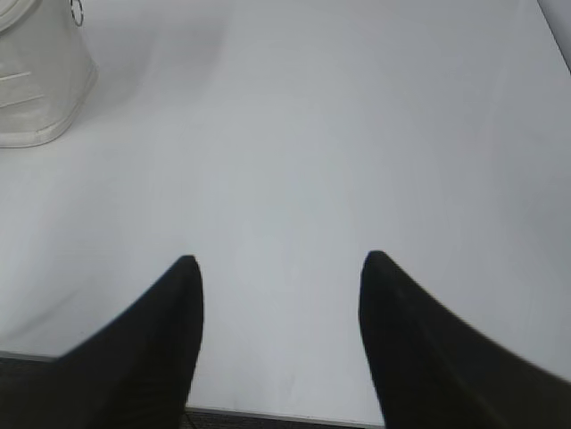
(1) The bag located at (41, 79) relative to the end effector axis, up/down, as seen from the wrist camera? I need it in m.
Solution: up by 0.003 meters
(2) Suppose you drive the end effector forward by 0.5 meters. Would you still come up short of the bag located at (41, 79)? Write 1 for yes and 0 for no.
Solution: 0
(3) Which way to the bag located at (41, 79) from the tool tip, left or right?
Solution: left
